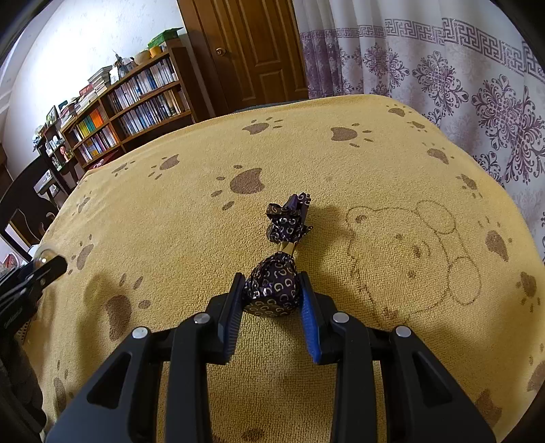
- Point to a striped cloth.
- I don't see a striped cloth.
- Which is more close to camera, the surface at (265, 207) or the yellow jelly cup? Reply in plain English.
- I can't answer that: there isn't a yellow jelly cup in the photo.
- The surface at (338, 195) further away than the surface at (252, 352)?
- Yes.
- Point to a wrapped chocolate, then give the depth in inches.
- (273, 290), 4.0 in
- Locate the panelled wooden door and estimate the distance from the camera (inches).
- (252, 51), 44.9 in
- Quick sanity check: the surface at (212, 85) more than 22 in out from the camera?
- Yes.
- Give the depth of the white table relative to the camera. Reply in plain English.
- I don't see a white table.
